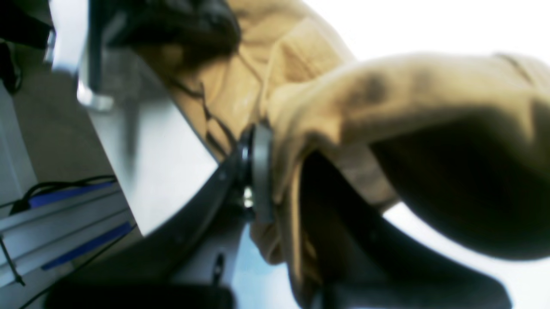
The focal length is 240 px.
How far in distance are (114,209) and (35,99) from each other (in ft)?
3.893

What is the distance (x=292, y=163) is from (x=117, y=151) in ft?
0.675

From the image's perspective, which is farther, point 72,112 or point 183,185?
point 72,112

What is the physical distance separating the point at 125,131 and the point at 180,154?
2.28 inches

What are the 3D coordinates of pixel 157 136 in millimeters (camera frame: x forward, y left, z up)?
(218, 109, 17)

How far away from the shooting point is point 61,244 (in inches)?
10.26

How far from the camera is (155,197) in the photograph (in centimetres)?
22.6

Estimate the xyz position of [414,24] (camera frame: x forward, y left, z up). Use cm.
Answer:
(17.6, -10.4, 9.8)

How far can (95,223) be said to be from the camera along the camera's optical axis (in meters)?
0.306

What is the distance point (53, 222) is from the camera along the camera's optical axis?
0.860ft

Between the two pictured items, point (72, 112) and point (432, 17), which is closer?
point (432, 17)

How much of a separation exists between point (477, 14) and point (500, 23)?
0.058 ft

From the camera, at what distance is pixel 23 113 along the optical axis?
1.083 m

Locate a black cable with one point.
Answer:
(52,185)

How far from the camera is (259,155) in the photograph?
3.71 inches

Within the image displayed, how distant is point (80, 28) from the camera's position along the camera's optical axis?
21.2 centimetres

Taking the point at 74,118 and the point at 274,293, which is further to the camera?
the point at 74,118

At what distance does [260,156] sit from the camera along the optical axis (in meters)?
0.094
